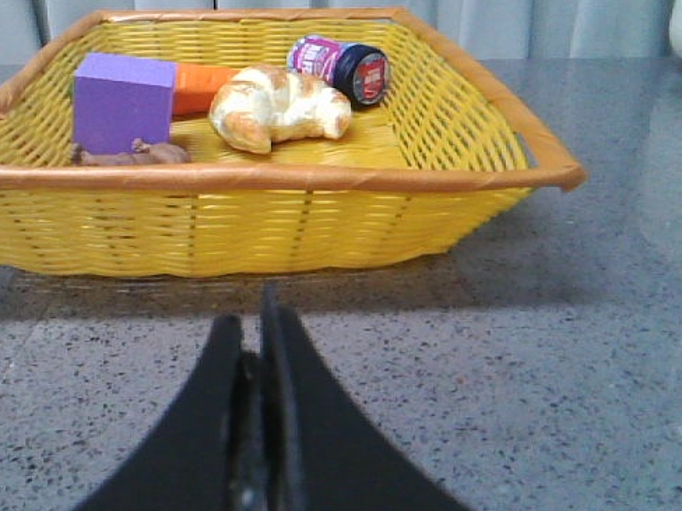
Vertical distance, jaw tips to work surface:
9.7 cm
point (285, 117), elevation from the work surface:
2.8 cm
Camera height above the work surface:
17.1 cm
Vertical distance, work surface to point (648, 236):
0.0 cm
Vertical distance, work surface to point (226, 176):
7.2 cm
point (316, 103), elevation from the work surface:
3.4 cm
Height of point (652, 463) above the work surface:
0.0 cm
